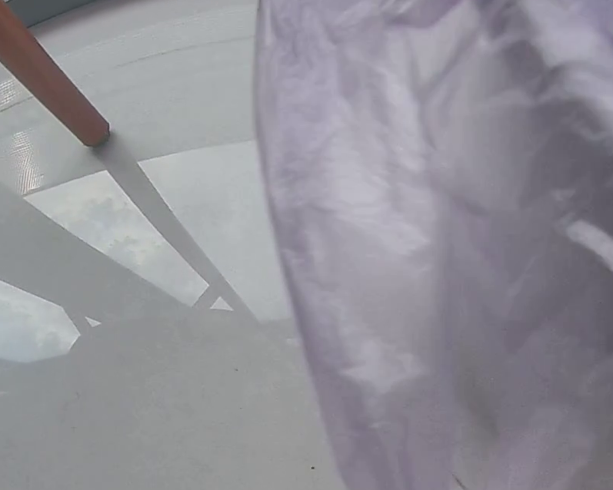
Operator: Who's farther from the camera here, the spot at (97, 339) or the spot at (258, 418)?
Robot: the spot at (97, 339)
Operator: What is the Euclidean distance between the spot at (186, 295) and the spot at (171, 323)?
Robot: 22mm
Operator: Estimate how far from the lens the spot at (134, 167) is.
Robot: 341mm
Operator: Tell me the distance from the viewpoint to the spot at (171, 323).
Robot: 280mm
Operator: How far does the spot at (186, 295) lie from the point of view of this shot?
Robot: 287mm
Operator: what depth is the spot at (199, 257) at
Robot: 298mm
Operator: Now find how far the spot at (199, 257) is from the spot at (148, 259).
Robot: 41mm
